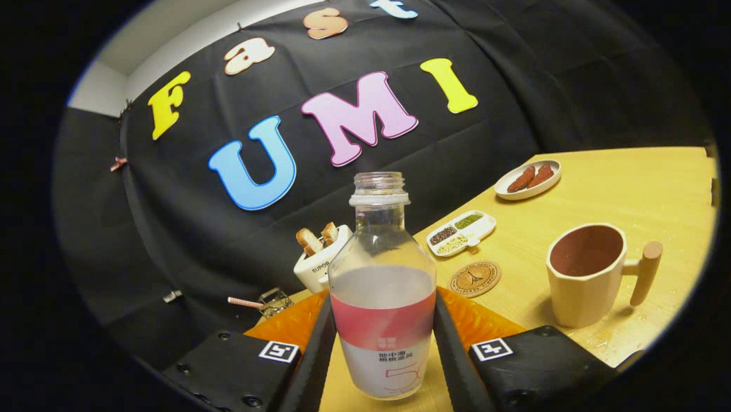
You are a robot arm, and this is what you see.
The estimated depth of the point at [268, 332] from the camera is 3.5 inches.
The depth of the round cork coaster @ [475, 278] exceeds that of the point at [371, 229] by 7.8 inches.
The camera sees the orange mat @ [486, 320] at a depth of 3.6 inches.
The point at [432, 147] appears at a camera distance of 30.2 inches.
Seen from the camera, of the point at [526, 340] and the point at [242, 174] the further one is the point at [242, 174].
